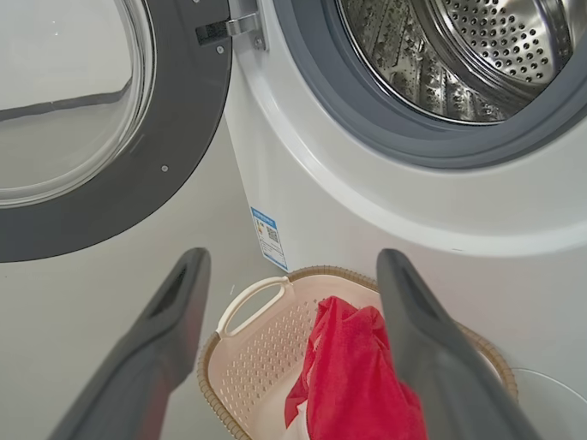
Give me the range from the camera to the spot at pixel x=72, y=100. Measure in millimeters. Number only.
416
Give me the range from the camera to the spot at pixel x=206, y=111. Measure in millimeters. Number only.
508
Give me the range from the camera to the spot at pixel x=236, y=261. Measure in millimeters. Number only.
841
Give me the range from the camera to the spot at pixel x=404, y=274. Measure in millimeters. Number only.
96
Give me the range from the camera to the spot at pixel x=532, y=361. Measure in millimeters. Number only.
409
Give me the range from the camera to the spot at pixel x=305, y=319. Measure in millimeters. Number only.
592
